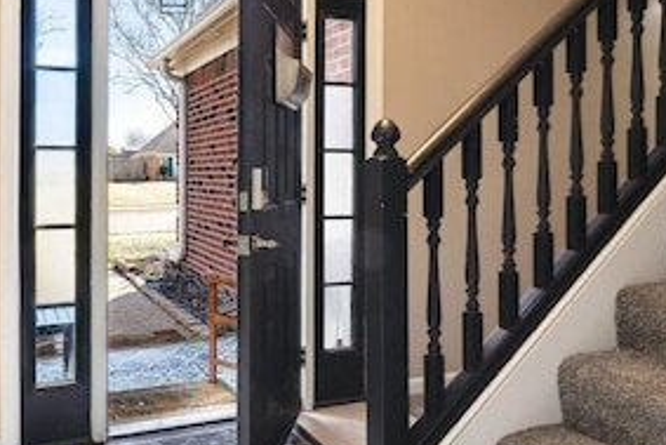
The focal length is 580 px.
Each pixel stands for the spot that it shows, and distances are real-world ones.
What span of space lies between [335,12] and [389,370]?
1921 mm

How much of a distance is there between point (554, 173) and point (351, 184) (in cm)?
131

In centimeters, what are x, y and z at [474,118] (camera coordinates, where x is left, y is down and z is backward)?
(-39, -31, -178)

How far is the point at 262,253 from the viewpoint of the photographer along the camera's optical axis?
6.68 ft

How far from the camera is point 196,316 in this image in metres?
4.94

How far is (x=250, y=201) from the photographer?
6.40 ft

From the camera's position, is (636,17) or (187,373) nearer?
(636,17)

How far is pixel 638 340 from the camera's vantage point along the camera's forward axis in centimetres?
195

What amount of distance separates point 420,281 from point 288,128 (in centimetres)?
118

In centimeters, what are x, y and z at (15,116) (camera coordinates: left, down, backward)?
(130, -43, -212)

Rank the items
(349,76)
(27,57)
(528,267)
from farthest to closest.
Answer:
(528,267), (349,76), (27,57)

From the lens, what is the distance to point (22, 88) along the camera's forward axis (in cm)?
216

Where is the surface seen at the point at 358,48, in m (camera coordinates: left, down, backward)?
(-0.10, -0.90, -3.00)

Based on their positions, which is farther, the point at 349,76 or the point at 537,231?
the point at 349,76

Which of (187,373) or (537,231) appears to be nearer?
(537,231)

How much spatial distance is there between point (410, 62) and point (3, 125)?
2032 millimetres

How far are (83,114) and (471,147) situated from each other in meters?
1.55

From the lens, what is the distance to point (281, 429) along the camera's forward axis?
7.96ft

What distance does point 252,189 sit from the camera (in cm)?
195

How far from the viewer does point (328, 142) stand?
116 inches

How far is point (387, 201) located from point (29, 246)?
5.04 feet

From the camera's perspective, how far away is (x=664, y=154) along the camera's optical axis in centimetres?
225

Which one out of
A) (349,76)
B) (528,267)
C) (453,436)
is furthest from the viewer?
(528,267)
